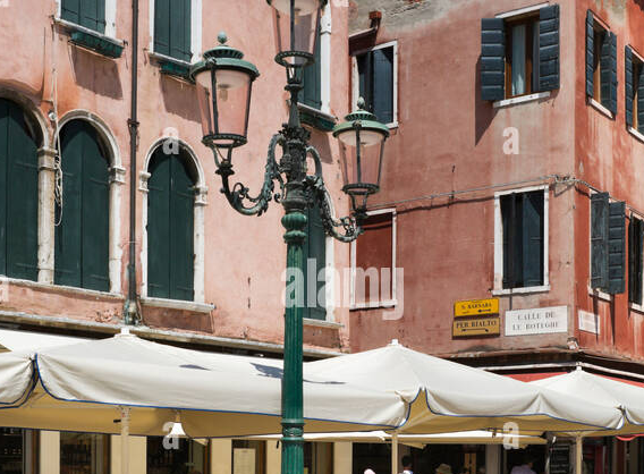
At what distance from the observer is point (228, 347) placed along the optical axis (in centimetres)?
1743

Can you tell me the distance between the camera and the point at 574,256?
20.1m

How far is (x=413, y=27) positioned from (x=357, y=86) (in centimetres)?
173

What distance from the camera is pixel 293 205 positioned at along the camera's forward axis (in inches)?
326

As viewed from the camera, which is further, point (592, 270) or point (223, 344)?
point (592, 270)

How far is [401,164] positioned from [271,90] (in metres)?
4.19

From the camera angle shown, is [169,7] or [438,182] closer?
[169,7]

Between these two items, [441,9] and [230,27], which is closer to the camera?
[230,27]

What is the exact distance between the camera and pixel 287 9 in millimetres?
8067

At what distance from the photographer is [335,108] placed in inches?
818

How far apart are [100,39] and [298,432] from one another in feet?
31.6

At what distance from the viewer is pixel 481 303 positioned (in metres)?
21.2

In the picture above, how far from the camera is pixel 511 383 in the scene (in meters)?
11.0

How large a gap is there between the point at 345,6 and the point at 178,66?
15.8 ft

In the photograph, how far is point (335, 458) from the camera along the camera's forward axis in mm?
20091

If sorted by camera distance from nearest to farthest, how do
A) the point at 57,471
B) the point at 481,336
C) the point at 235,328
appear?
the point at 57,471, the point at 235,328, the point at 481,336

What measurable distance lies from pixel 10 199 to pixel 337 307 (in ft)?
22.7

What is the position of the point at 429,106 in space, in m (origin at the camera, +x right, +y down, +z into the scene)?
(2.05, -2.48, 22.49)

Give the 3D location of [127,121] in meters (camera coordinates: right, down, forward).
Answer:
(-2.71, -1.59, 16.54)

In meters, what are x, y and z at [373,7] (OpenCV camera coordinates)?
(1.04, -4.56, 23.78)

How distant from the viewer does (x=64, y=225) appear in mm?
15569

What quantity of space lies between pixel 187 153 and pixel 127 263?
2.17 meters

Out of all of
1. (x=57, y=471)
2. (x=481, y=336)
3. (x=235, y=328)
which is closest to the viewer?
(x=57, y=471)
